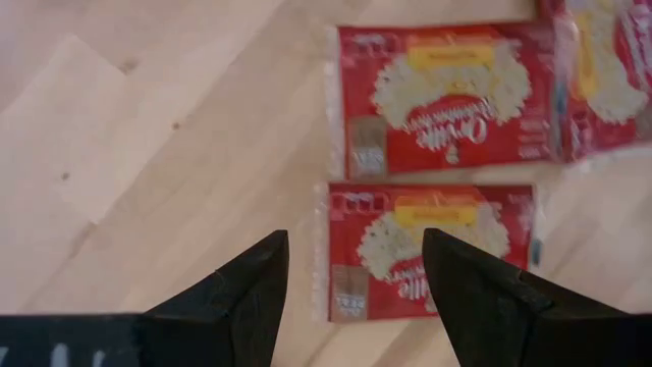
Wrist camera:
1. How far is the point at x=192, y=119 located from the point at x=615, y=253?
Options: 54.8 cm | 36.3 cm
36.3 cm
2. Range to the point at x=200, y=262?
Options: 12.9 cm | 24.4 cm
24.4 cm
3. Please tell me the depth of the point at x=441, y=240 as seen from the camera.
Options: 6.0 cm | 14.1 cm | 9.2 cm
9.2 cm
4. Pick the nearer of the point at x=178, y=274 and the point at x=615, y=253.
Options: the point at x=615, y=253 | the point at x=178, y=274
the point at x=178, y=274
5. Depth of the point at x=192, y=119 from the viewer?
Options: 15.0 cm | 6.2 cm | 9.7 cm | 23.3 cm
23.3 cm
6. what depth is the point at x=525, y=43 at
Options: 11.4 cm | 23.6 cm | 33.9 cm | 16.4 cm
23.6 cm
